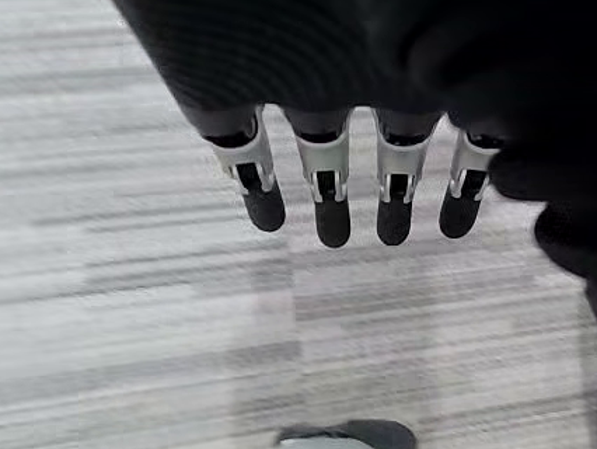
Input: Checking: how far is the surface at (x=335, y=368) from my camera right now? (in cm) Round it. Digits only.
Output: 52
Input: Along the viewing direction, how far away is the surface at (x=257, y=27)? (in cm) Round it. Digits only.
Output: 8
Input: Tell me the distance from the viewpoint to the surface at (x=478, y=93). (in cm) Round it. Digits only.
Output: 7
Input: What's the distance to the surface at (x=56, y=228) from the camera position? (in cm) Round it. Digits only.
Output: 58
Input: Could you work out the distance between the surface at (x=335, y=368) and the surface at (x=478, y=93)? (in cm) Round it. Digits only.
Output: 49
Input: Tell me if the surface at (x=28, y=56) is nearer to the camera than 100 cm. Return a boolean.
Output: true
